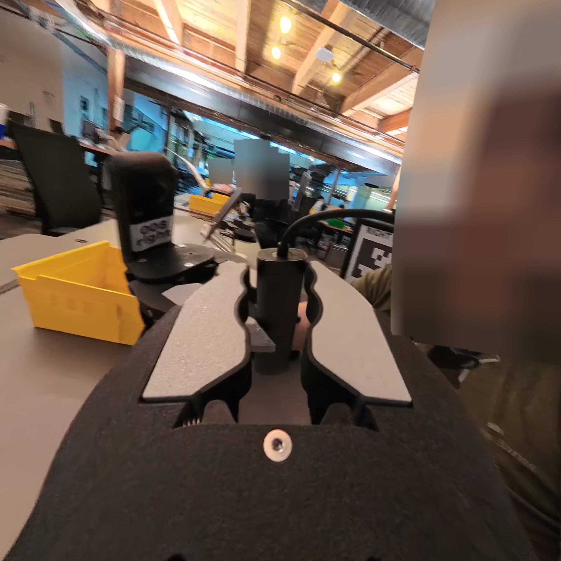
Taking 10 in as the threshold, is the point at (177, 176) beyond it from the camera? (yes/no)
No
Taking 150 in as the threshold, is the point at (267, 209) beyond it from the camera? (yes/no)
No
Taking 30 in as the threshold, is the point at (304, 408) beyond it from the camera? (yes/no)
No
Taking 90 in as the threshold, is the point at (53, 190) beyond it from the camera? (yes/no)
No
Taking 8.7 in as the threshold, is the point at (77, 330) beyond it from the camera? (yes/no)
Yes
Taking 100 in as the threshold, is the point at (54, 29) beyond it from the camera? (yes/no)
Yes
